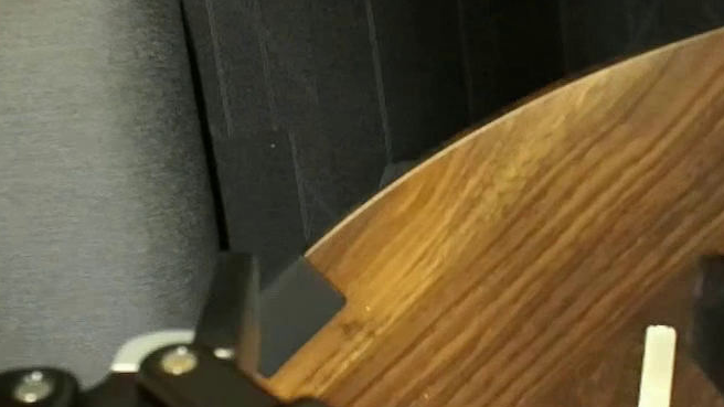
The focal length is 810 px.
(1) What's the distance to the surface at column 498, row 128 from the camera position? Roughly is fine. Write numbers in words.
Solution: thirty-one centimetres
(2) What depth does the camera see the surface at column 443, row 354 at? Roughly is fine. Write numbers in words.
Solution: thirty-three centimetres
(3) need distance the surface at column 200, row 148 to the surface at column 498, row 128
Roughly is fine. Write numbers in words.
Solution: ninety-eight centimetres
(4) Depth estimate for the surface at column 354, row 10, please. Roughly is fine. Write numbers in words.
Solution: one hundred thirty-seven centimetres
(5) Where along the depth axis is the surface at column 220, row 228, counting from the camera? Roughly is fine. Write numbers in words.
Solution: one hundred forty-eight centimetres
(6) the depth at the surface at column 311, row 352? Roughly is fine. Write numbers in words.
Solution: thirty-three centimetres
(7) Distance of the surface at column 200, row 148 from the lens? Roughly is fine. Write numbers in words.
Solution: one hundred twenty-four centimetres
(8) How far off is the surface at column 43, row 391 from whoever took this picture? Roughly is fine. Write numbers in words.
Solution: ten centimetres
